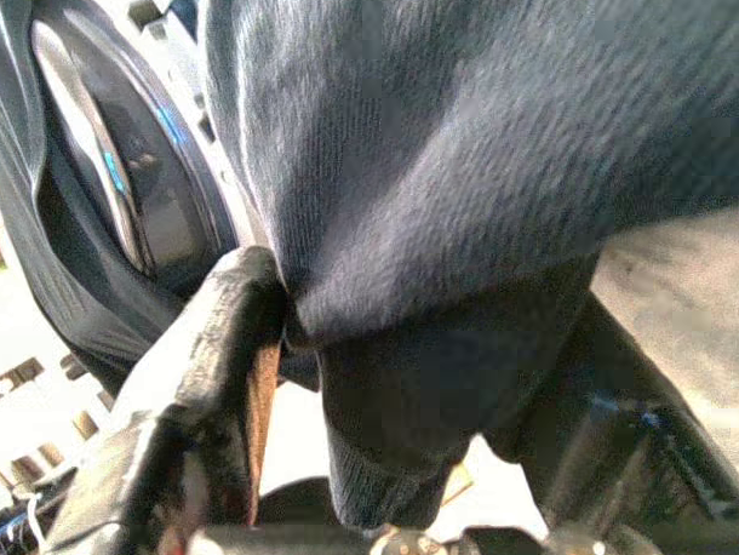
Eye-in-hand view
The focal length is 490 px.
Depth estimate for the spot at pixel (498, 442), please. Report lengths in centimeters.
That's 7.8 centimeters.
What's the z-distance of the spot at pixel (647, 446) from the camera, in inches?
Approximately 2.3 inches.
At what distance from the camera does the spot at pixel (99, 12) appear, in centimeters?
Roughly 31.9 centimeters from the viewpoint.
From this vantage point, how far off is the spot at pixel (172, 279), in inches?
Somewhere near 14.3 inches.
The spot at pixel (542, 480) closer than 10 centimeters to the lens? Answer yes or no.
Yes
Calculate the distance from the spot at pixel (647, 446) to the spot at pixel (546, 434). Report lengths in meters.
Estimated: 0.013 meters.
